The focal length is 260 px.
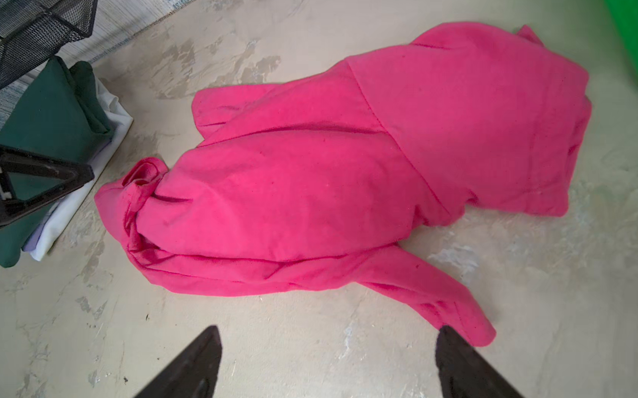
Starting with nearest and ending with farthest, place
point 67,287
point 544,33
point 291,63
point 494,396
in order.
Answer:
point 494,396, point 544,33, point 291,63, point 67,287

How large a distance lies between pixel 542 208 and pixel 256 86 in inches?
11.54

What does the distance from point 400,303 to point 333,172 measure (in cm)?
10.9

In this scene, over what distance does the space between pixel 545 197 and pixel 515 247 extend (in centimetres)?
3.6

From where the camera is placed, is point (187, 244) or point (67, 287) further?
point (67, 287)

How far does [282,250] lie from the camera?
8.67 inches

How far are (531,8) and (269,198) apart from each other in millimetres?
261

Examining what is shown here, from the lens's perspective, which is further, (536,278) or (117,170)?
(117,170)

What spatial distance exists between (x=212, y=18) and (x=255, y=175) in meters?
0.32

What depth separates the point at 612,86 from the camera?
0.550 feet

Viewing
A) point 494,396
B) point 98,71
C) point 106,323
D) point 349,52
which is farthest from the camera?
point 98,71

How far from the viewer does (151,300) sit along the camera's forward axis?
30.9 cm

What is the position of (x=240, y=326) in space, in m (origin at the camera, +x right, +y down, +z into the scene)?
(-0.074, 0.115, 0.248)

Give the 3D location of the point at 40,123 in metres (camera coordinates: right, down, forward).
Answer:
(-0.431, -0.110, 0.414)

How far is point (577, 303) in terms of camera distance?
5.90 inches

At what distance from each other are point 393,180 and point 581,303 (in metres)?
0.13

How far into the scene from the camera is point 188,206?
0.26 m

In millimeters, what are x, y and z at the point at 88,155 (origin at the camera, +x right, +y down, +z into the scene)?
(-328, -58, 379)

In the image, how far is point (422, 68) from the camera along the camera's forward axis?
198 mm

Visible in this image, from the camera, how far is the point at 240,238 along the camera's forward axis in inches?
9.09

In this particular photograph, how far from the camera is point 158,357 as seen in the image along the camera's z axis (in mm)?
283

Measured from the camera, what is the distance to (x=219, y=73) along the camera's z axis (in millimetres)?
360

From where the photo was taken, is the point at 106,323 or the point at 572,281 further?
the point at 106,323
